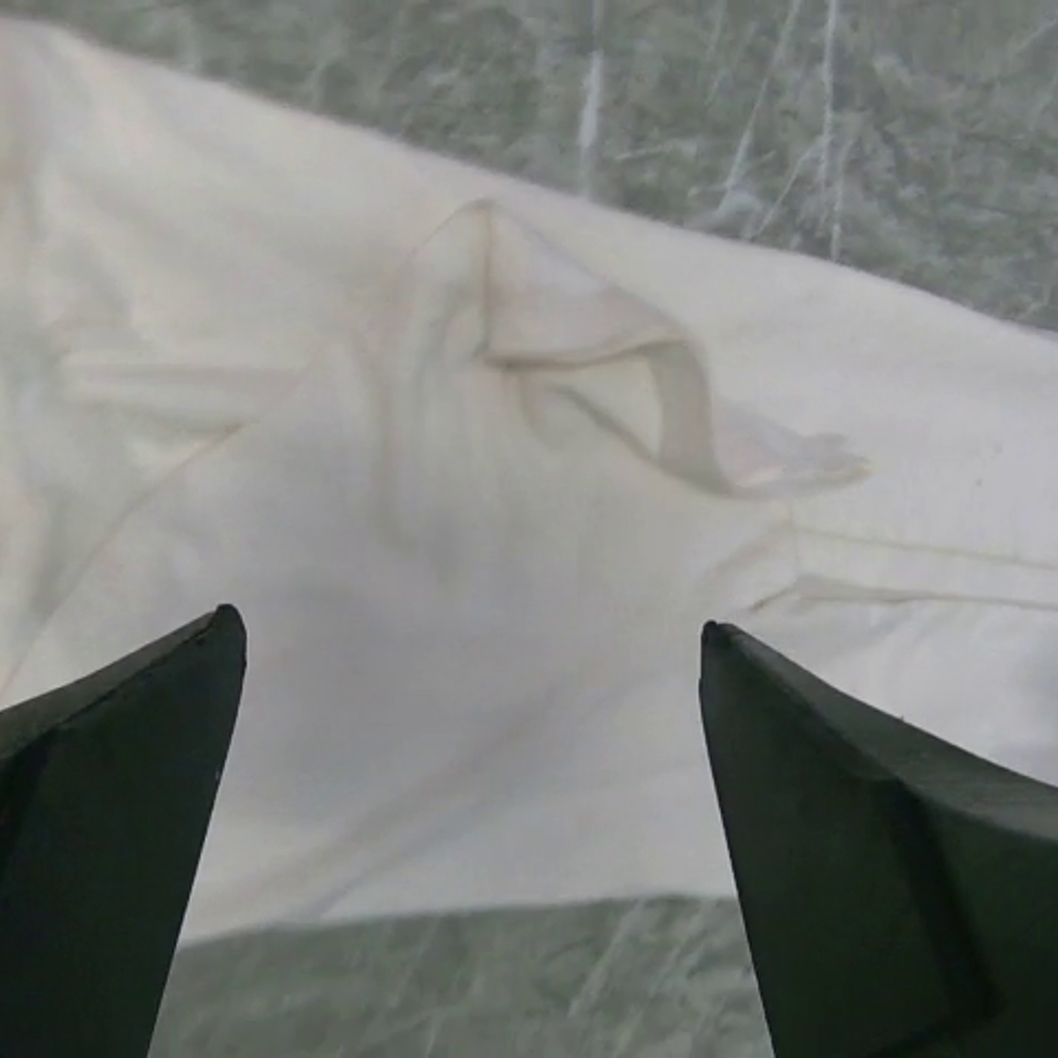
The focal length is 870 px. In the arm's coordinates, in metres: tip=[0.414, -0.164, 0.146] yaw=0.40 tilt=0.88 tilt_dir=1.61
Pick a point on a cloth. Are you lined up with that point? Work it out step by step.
Cloth: at (201, 347)
Where the gripper would land if lowered vertically: (325, 561)
Gap right in the image ≈ -0.035 m
Gap up in the image ≈ 0.064 m
Image right, in the arm's axes = (cos(yaw), sin(yaw)) = (cos(0.40), sin(0.40)) = (0.921, 0.389)
Image up, in the arm's axes = (-sin(yaw), cos(yaw)) = (-0.389, 0.921)
Move = gap right * image right + gap up * image up = -0.035 * (0.921, 0.389) + 0.064 * (-0.389, 0.921) = (-0.057, 0.045) m
Target = tip + move = (0.414, -0.164) + (-0.057, 0.045) = (0.357, -0.119) m
Distance to move = sqrt((-0.057)^2 + 0.045^2) = 0.073 m
Lined up (within 0.02 m)? 0.073 >= 0.02, so no
